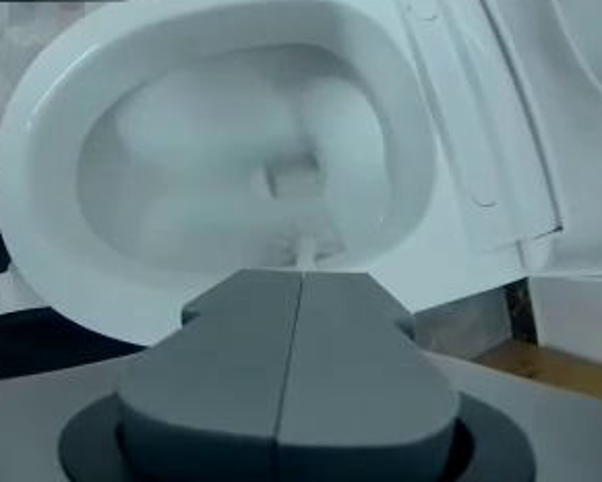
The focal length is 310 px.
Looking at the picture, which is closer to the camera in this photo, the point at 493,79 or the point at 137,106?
the point at 493,79

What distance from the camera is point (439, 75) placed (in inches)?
10.02

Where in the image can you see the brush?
[305, 251]

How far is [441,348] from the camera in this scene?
2.416ft

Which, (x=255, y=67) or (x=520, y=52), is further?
(x=255, y=67)

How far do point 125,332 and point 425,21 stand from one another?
0.40 metres

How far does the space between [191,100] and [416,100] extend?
27.6 cm

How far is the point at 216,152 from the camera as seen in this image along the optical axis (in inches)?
17.46

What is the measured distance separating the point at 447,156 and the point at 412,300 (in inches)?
5.35

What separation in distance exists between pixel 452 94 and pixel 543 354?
69.2 centimetres

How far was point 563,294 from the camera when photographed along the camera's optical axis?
0.56m

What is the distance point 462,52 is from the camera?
0.25 metres

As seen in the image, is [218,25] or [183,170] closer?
[218,25]

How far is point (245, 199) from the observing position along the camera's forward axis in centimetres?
49.7

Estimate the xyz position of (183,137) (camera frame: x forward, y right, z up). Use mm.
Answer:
(400, -164, 140)

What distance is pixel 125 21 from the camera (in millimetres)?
222

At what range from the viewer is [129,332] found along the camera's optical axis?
0.780ft

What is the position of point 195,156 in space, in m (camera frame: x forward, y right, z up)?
(0.430, -0.155, 0.121)
